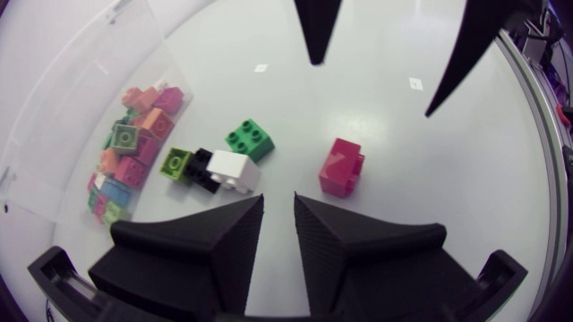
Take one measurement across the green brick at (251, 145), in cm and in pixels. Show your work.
Actual span ≈ 3.6 cm
Edge pixels: (237, 128), (262, 157)
Span in the image = √((262 - 237)² + (157 - 128)²) = 38 px
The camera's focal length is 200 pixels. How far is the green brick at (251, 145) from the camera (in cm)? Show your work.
Distance from the camera = focal length × actual span / span in the image = 200 × 3.6 / 38 = 18.9 cm
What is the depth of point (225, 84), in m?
0.262
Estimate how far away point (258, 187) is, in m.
0.171
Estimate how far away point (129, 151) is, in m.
0.184
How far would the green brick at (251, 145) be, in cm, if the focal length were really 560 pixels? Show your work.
Distance from the camera = focal length × actual span / span in the image = 560 × 3.6 / 38 = 53.1 cm
